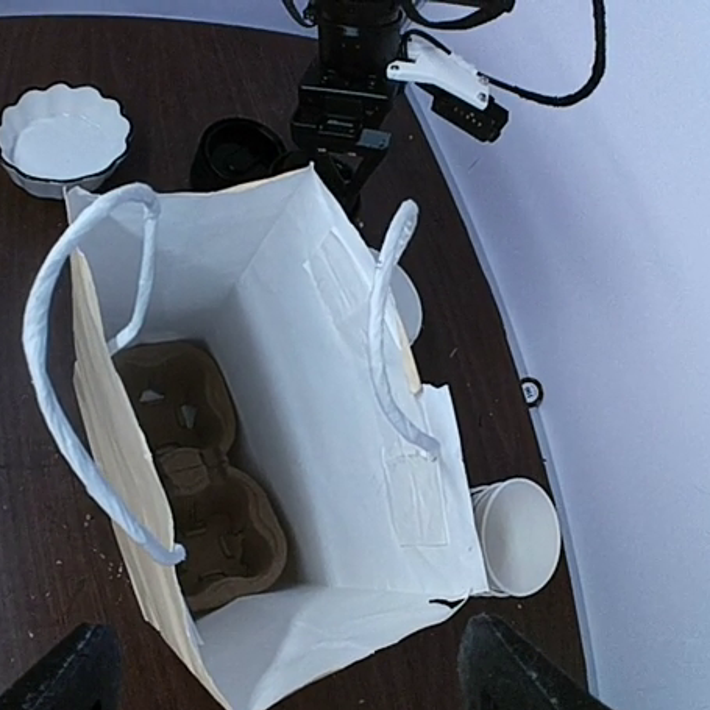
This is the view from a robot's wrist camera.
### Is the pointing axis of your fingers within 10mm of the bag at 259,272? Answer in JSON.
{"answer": false}

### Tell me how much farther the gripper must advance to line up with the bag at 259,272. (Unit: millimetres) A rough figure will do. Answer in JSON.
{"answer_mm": 249}

